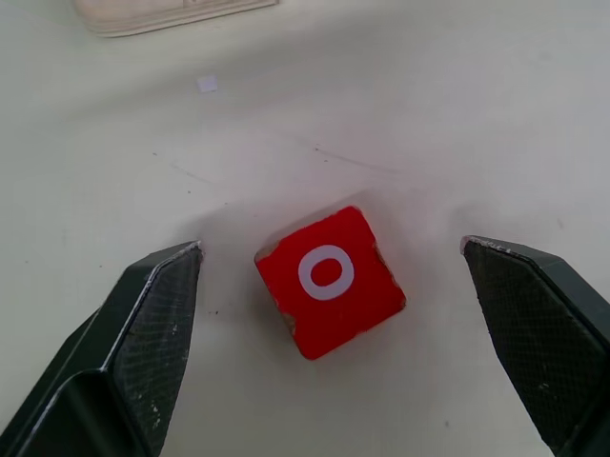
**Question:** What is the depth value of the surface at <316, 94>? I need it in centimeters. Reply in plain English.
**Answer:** It's about 11.3 cm away.

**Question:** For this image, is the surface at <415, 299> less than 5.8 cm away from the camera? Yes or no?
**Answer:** no

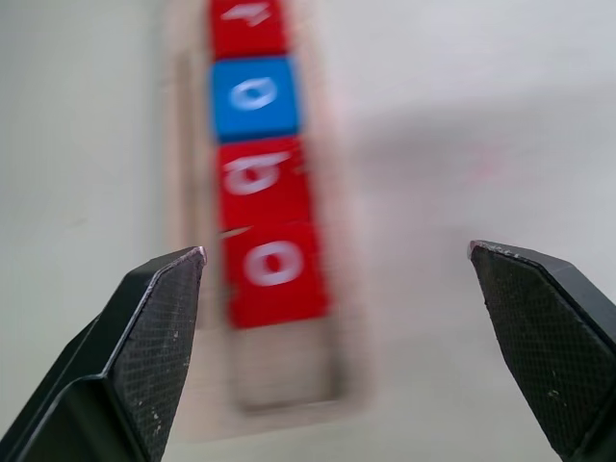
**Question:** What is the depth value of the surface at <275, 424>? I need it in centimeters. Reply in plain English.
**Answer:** It's about 10.8 cm away.

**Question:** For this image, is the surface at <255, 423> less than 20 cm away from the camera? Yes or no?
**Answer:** yes

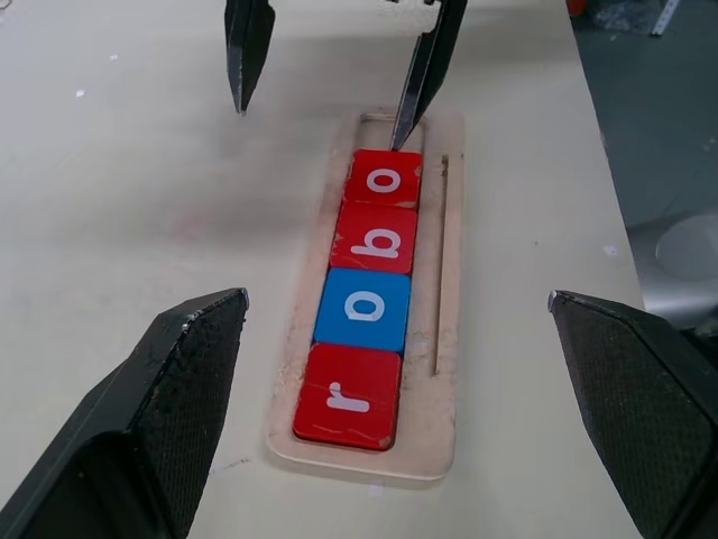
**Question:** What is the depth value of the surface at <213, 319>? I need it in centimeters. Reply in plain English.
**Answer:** It's about 8.3 cm away.

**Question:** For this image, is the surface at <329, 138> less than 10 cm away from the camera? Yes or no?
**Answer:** no

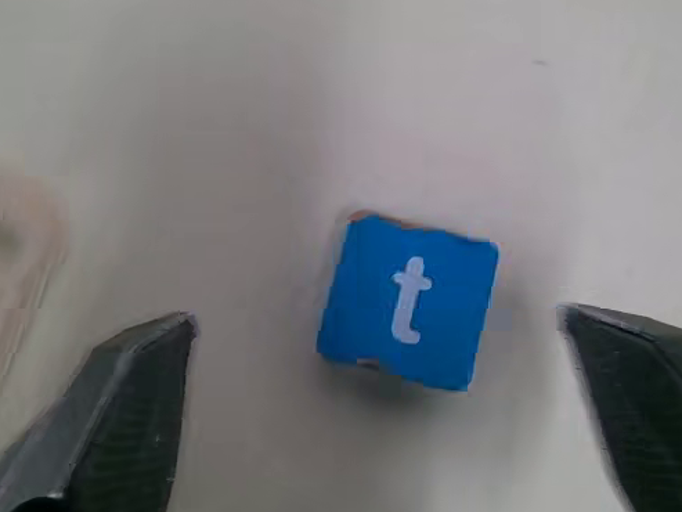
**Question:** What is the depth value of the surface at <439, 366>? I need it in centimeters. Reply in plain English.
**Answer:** It's about 10.1 cm away.

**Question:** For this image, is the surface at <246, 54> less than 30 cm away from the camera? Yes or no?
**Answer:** yes

